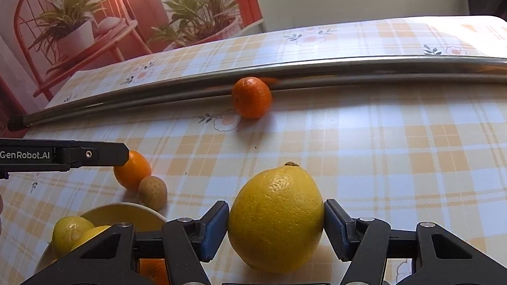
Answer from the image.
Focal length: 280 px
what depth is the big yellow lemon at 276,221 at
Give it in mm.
116
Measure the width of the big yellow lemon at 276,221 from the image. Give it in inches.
2.0
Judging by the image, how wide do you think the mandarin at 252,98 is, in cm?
3.9
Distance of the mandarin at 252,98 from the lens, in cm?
25.0
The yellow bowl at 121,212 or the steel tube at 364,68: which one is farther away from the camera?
steel tube
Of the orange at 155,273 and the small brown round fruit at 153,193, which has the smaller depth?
orange
